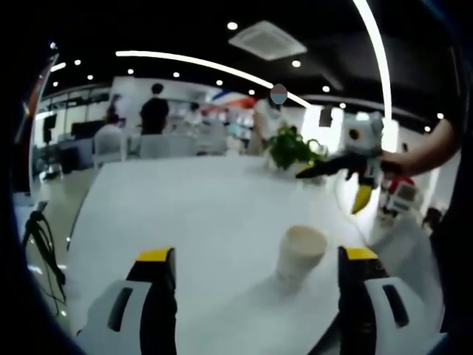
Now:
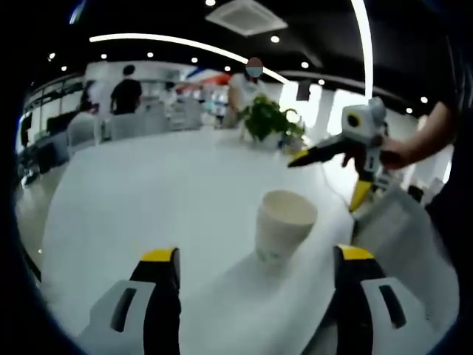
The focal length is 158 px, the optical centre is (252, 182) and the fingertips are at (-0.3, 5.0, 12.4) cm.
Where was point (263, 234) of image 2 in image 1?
[284, 259]
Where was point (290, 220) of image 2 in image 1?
[305, 250]
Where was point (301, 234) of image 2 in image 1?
[314, 259]
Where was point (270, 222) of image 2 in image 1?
[290, 251]
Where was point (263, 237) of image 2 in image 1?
[283, 262]
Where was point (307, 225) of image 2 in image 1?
[318, 254]
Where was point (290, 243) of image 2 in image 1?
[305, 267]
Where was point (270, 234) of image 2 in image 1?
[288, 260]
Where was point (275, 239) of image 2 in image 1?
[293, 263]
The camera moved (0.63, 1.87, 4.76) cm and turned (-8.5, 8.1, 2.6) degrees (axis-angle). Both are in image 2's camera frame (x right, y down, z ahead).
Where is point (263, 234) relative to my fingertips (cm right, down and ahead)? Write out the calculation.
Same point in image 1: (284, 259)
Lens distortion: small
Corrected for the turn = (284, 259) rotated by (8.5, -8.1, -2.6) degrees = (263, 230)
Disparity in y = 230 - 234 = -4 px, too small to triangulate
Depth by eye ~ 18.7 cm
Right of the camera ~ 1.3 cm
Down from the camera ~ 6.4 cm
From the fingertips = (right, down, depth) - fingertips = (1.3, 6.4, 18.7) - (-0.3, 5.0, 12.4) = (1.6, 1.4, 6.3) cm
Between the fingers? no
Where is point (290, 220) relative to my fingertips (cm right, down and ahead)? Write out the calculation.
Same point in image 1: (305, 250)
Lens distortion: too large to triangulate
Depth by eye ~ 16.7 cm
Right of the camera ~ 4.2 cm
Down from the camera ~ 4.2 cm
From the fingertips = (right, down, depth) - fingertips = (4.2, 4.2, 16.7) - (-0.3, 5.0, 12.4) = (4.5, -0.8, 4.3) cm
Between the fingers? no
